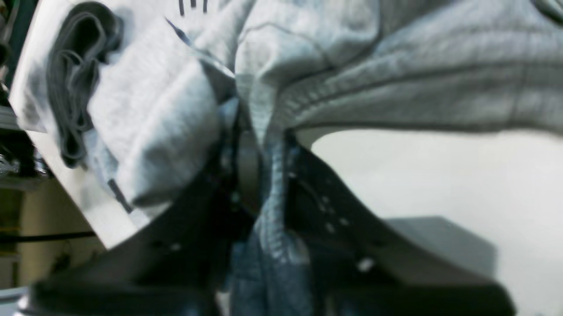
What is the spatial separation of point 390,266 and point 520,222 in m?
0.062

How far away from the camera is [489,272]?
0.266 feet

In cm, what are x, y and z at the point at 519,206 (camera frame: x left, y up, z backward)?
(-7.8, -1.6, -7.8)

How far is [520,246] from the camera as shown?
0.255 feet

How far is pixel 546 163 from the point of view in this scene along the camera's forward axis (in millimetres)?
75

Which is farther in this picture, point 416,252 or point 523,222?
point 523,222

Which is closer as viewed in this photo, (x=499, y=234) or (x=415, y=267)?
(x=415, y=267)

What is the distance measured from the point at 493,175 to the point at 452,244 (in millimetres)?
28

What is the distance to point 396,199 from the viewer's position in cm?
9.7

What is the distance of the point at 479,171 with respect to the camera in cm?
8.4

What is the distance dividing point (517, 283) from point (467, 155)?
44 millimetres

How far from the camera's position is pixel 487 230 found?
8.2 centimetres

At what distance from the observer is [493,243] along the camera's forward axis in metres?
0.081

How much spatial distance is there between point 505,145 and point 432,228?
0.037 meters

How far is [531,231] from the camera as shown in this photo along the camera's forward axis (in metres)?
0.077

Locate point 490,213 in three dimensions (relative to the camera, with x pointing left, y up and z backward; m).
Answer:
(-0.072, -0.019, -0.082)

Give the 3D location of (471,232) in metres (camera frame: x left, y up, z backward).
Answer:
(-0.067, -0.026, -0.084)

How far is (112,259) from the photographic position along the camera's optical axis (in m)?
0.052
